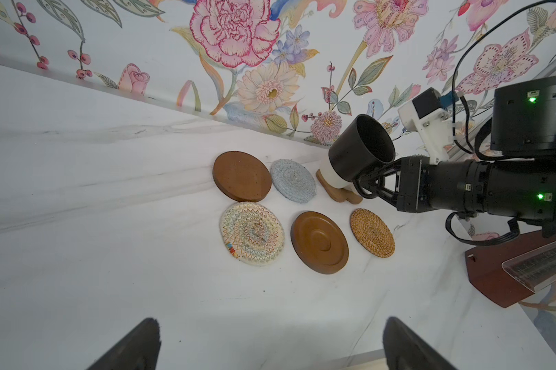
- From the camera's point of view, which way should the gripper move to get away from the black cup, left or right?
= left
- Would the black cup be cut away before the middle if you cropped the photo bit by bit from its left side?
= no
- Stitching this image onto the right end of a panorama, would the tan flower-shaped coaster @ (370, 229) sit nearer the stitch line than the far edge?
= no
